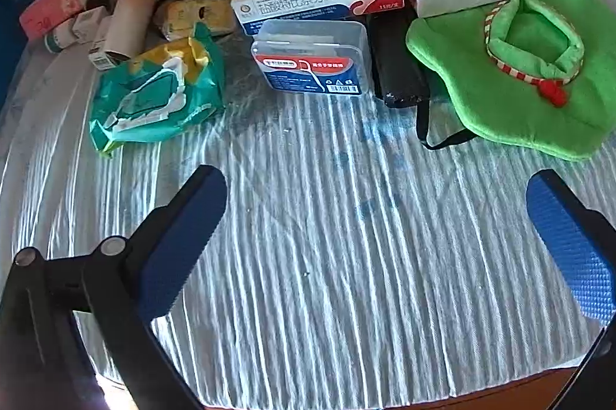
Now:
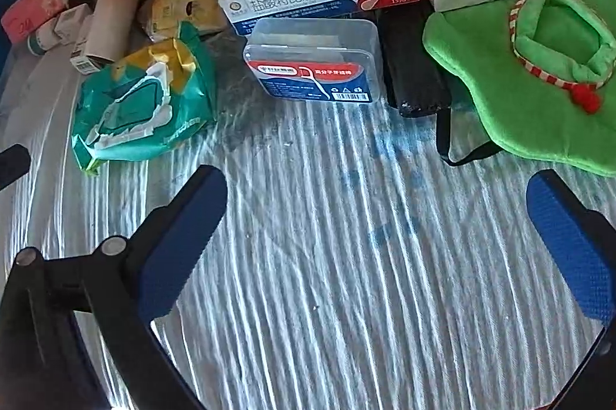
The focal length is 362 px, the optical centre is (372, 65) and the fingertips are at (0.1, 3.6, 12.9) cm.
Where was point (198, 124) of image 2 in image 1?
[209, 110]
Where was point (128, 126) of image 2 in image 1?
[145, 111]
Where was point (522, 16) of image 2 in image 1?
[496, 21]
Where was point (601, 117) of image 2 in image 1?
[567, 109]
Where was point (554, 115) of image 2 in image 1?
[522, 107]
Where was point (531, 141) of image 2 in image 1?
[501, 128]
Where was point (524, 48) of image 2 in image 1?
[496, 49]
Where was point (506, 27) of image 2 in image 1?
[481, 30]
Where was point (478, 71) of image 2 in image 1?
[454, 67]
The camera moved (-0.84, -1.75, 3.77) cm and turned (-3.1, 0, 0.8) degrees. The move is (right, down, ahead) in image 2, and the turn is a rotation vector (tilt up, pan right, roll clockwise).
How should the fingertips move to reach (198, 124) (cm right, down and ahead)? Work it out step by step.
Same point in image 1: (209, 110)
Lens distortion: large, but it mostly cancels out here
Without the rotation = (209, 110) rotated by (3.1, 0, -0.8) degrees = (210, 92)
Shift in y = 92 - 124 = -32 px
Pixels from centre = 92 - 65 = 27 px
Depth = (focal length * move down - pixels from centre * move ahead) / shift = (362 * (-1.75) - 27 * 3.77) / (-32) = (-633.5 - 101.79) / (-32) = -735.29 / (-32) = 23.0 cm
Right of the camera ~ -12.2 cm
Down from the camera ~ 4.1 cm
Offset = (right, down, depth) - fingertips = (-12.2, 4.1, 23.0) - (0.1, 3.6, 12.9) = (-12.3, 0.5, 10.1) cm
Would closing now pinch that exact spot? no
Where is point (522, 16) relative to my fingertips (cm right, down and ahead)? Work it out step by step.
Same point in image 1: (496, 21)
Lens distortion: too large to triangulate
Depth ~ 25.7 cm
Right of the camera ~ 11.4 cm
Down from the camera ~ -3.7 cm
Offset = (right, down, depth) - fingertips = (11.4, -3.7, 25.7) - (0.1, 3.6, 12.9) = (11.3, -7.3, 12.8) cm
Would closing now pinch that exact spot? no
